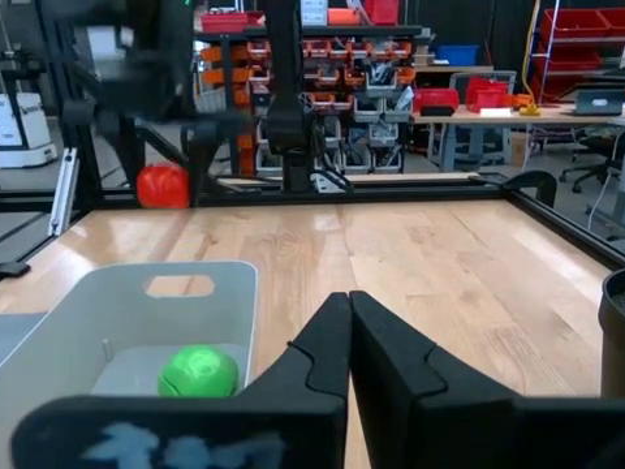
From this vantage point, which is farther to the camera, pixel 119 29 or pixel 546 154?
pixel 546 154

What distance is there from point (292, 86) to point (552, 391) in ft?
1.719

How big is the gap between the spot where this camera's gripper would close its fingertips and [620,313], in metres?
0.218

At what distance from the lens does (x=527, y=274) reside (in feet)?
1.611

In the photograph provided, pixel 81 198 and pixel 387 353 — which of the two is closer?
pixel 387 353

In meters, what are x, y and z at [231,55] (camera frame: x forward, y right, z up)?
(2.286, -0.445, 0.977)

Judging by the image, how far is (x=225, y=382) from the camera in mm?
287

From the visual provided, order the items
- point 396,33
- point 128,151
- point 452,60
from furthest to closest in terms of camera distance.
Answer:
point 452,60 → point 396,33 → point 128,151

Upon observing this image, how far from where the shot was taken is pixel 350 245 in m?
0.572

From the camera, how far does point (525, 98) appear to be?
247.4 centimetres

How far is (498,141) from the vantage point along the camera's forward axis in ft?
9.809

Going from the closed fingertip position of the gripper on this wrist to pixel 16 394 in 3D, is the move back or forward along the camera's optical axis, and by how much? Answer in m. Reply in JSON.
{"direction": "forward", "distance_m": 0.126}

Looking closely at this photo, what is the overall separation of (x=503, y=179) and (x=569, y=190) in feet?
10.048

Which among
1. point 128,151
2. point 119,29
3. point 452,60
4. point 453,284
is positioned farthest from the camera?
point 452,60

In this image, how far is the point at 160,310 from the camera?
14.35 inches

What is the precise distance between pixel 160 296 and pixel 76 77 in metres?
0.450

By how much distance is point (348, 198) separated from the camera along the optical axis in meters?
0.733

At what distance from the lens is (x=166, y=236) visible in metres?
0.608

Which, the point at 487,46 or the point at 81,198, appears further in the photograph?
the point at 487,46

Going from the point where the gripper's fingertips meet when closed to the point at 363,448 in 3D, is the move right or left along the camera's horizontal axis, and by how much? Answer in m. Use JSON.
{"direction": "right", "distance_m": 0.025}

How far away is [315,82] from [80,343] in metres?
2.086

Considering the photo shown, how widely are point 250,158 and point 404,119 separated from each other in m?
0.894

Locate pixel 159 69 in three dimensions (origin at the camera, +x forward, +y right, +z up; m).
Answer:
(0.353, -0.129, 0.139)

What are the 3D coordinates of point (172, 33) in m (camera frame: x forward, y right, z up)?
(0.368, -0.124, 0.178)

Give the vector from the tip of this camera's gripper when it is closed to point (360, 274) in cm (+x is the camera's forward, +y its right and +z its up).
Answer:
(38.8, 4.7, -2.8)

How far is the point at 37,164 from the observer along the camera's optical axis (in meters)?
3.653
